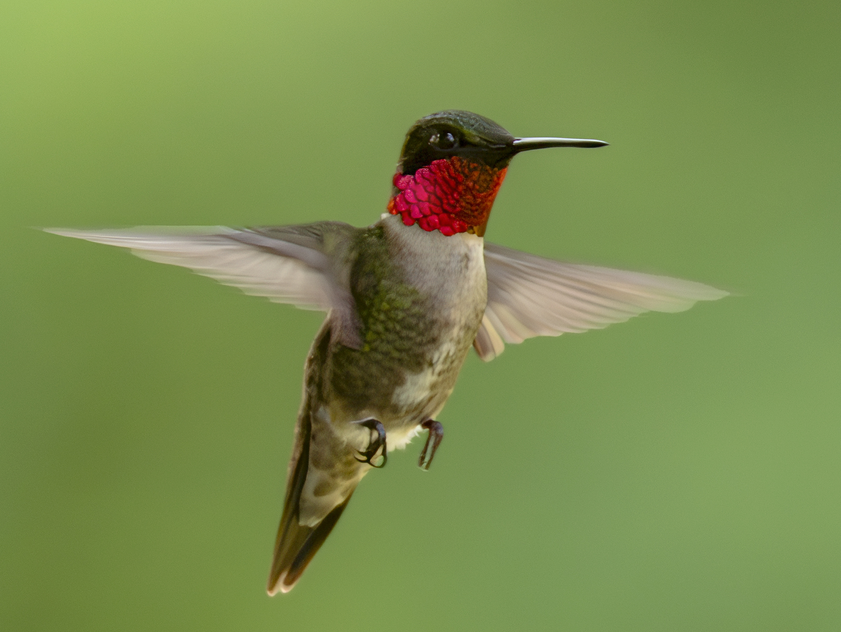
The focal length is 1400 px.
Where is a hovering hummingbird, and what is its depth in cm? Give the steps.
Pixel: (401, 307)
Edges: (305, 368), (598, 145)
Span in the image = sqrt((598 - 305)^2 + (368 - 145)^2) = 368 px
Real span ≈ 5.3 cm
Distance = focal length * real span / span in the image = 1400 * 5.3 / 368 = 20.2 cm
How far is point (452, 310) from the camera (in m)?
0.199
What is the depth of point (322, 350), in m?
0.216
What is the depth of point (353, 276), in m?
0.201
